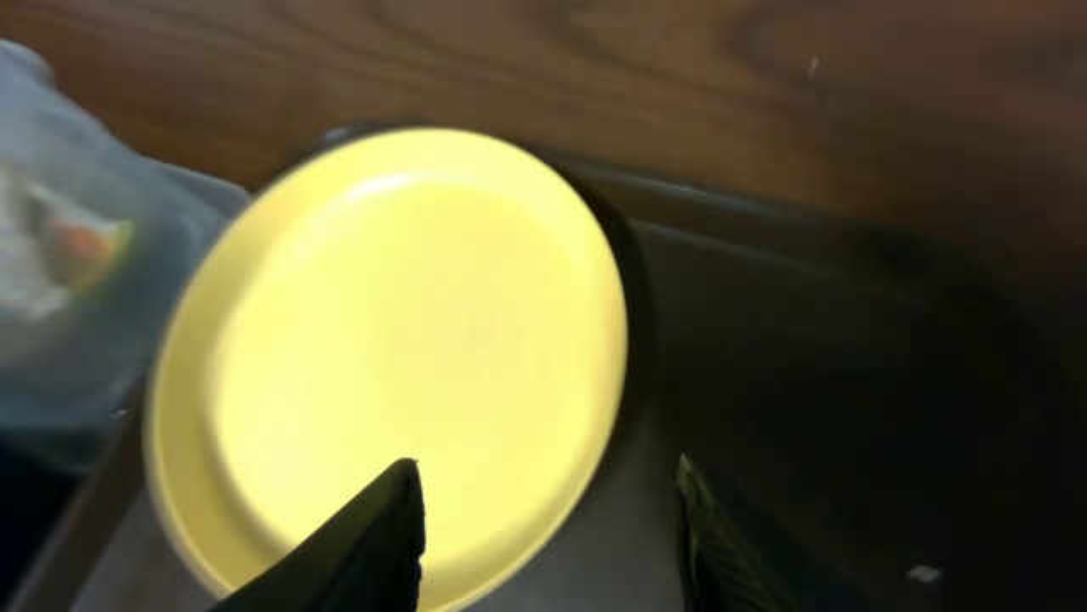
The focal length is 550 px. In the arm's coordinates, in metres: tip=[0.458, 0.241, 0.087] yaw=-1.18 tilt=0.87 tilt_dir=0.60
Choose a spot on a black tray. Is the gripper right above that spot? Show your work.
Black tray: pixel (843, 371)
Spot straight below the gripper: (607, 524)
Gap right in the image ≈ 0.078 m
Gap up in the image ≈ 0.045 m
Image right, in the arm's axes = (cos(yaw), sin(yaw)) = (cos(-1.18), sin(-1.18)) = (0.381, -0.925)
Image up, in the arm's axes = (-sin(yaw), cos(yaw)) = (0.925, 0.381)
Move = gap right × image right + gap up × image up = 0.078 × (0.381, -0.925) + 0.045 × (0.925, 0.381) = (0.071, -0.055) m
Target = tip + move = (0.458, 0.241) + (0.071, -0.055) = (0.529, 0.186) m
Distance to move = √(0.071² + (-0.055)²) = 0.090 m
Lined up (within 0.02 m)? 0.090 ≥ 0.02, so no
